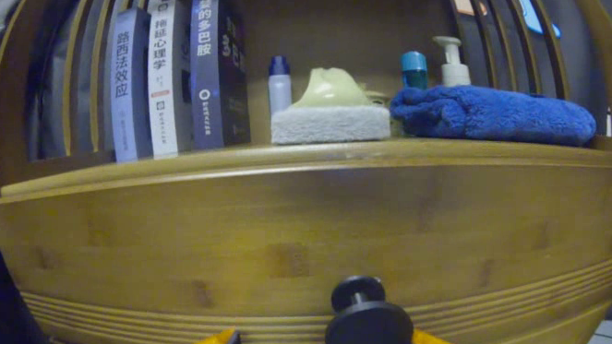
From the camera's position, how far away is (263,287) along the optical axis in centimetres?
13.1

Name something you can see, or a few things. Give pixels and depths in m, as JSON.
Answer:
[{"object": "shut wooden drawer", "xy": [272, 244], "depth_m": 0.130}]

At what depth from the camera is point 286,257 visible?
130mm

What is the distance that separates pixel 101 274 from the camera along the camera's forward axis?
0.438ft

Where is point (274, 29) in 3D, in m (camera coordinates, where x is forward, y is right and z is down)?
(0.477, -0.055, -0.290)

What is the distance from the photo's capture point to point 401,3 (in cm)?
47.3

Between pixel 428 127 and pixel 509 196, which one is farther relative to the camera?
pixel 428 127

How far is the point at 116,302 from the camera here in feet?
0.440

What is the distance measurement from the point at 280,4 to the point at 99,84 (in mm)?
352

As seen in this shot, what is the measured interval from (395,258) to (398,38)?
0.495m

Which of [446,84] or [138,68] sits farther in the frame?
[446,84]

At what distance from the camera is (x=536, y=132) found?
0.194 m

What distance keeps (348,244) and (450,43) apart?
436 millimetres

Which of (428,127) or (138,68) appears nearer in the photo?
(428,127)

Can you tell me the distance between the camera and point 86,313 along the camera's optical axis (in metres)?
0.135

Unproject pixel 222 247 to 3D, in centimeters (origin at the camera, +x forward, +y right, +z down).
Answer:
(13.0, -3.8, 3.9)

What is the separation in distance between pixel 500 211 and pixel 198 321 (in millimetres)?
172

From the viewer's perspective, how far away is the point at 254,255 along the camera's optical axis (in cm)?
13.1
